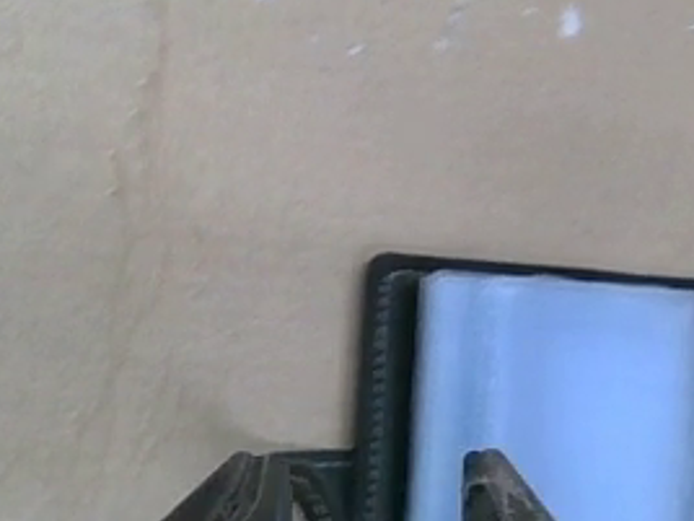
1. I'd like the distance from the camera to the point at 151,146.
~217 millimetres
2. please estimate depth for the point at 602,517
~243 millimetres
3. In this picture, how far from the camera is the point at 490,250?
~243 millimetres
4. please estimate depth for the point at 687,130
~262 millimetres
